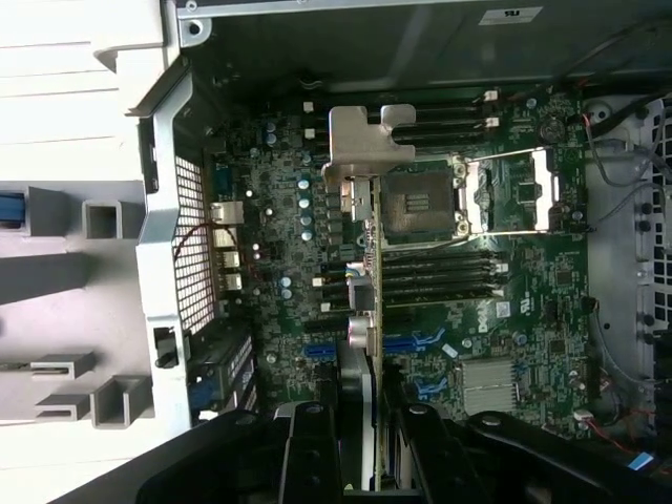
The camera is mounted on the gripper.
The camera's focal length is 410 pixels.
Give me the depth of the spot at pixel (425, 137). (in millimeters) about 334mm
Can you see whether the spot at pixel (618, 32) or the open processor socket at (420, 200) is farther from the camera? the open processor socket at (420, 200)
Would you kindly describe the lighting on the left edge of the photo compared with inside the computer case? Bright left edge, darker case interior
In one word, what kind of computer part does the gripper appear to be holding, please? Card
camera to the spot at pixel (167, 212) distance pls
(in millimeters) about 202mm
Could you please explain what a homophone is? A homophone is a word that sounds the same as another word but has a different meaning, such as "pair" and "pear".
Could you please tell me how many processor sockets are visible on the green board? Just one
